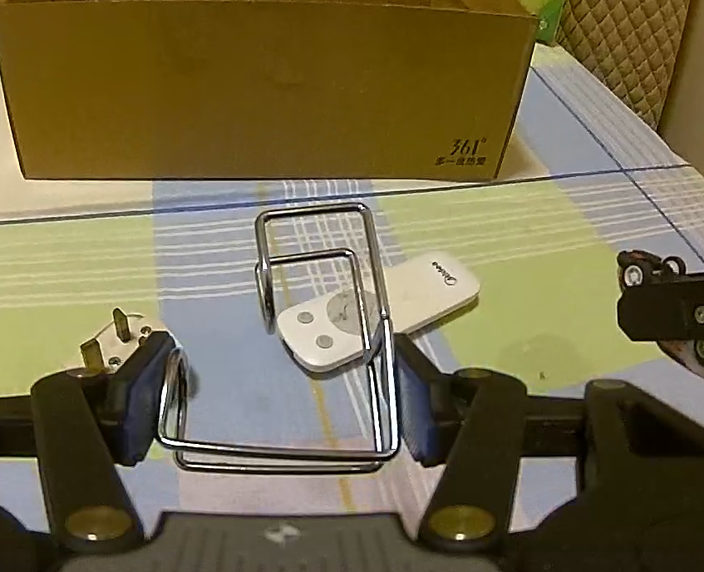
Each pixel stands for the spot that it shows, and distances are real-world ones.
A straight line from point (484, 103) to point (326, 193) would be 12 centimeters long.
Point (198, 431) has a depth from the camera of 27 centimeters.
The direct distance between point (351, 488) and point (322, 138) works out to 22 centimeters.
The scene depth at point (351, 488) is 25 centimeters.
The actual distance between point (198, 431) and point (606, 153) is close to 39 centimeters.
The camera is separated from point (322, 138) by 38 centimeters.
